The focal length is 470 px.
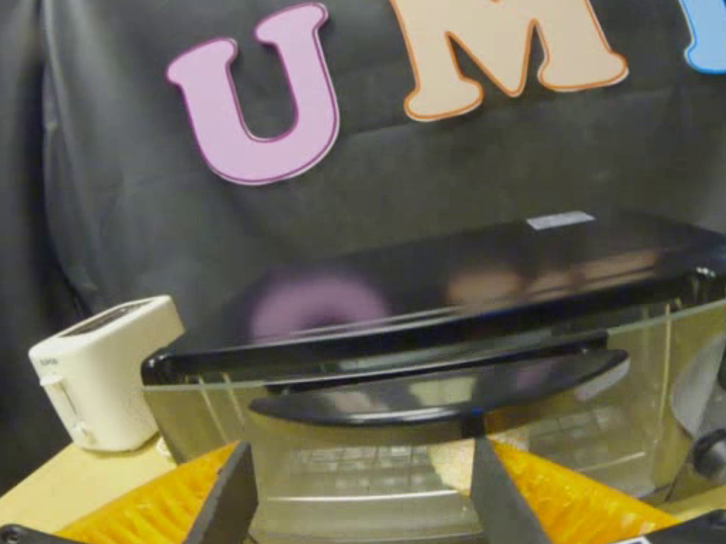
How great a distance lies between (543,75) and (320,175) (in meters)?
0.37

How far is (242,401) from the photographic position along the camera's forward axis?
21.1 cm

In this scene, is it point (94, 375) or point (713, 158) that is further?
point (713, 158)

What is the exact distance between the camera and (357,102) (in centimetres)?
63.6

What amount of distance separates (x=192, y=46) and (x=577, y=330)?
76.9 centimetres

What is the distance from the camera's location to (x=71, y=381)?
433 millimetres

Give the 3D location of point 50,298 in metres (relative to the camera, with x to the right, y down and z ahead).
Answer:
(-0.596, 0.061, 0.743)

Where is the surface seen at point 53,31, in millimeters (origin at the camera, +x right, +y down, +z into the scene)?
(-659, -578, 689)

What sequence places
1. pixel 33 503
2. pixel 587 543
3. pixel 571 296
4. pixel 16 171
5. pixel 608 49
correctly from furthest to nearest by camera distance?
1. pixel 16 171
2. pixel 608 49
3. pixel 33 503
4. pixel 571 296
5. pixel 587 543

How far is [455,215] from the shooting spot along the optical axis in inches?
25.92

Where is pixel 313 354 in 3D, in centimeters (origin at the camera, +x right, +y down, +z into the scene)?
(-2.2, 4.3, 20.6)

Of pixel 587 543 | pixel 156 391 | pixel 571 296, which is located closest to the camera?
pixel 587 543

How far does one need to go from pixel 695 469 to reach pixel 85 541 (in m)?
0.29

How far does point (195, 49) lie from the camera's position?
0.66 metres

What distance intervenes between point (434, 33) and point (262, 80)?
275mm

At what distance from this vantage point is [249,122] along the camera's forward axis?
0.68 metres

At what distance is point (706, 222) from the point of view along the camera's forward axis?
58.0cm

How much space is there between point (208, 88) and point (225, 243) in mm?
298

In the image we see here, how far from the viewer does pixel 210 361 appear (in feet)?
0.71

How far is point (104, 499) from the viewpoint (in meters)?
0.37

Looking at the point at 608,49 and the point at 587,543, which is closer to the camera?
the point at 587,543

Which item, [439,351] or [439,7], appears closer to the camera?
[439,351]

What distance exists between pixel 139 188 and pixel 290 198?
0.939 ft
